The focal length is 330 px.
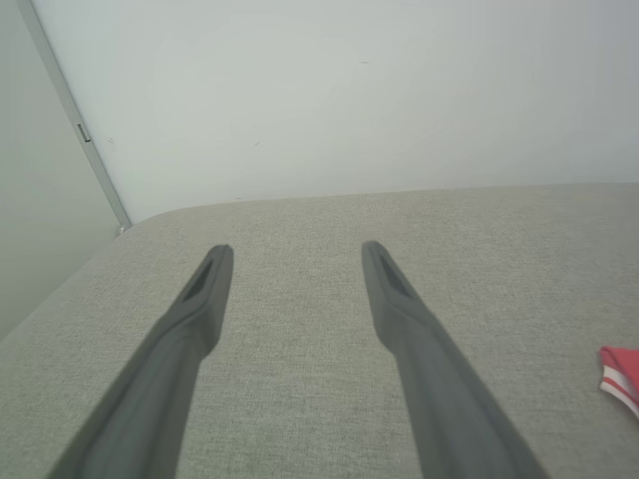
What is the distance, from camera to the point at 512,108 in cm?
53.3

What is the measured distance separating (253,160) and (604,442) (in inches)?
24.09

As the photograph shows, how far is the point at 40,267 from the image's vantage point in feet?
1.803

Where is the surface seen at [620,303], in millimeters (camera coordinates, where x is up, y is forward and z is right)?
(-48, 237, 223)

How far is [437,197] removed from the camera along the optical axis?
431 mm

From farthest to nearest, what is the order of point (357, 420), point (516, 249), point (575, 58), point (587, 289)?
point (575, 58), point (516, 249), point (587, 289), point (357, 420)

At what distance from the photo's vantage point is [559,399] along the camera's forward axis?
189 mm

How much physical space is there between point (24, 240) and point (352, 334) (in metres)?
0.592

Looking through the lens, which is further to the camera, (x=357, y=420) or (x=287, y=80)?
(x=287, y=80)

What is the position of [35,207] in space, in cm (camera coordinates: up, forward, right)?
(5.6, 53.9, -49.1)

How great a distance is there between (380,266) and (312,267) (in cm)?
22.5

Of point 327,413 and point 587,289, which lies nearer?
point 327,413

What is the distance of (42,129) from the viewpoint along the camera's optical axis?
54.6cm

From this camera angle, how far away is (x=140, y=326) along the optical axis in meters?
0.278

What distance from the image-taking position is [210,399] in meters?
0.214

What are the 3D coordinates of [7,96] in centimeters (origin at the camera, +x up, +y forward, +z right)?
(23.0, 48.3, -50.0)

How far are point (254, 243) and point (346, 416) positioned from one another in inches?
8.75

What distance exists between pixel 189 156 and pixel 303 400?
0.581 m

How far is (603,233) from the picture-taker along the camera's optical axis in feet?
1.015

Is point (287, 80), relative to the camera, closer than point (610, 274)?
No

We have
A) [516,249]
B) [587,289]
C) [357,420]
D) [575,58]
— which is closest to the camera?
[357,420]

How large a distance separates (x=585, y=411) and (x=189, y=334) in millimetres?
224

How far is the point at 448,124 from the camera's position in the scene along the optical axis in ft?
1.835
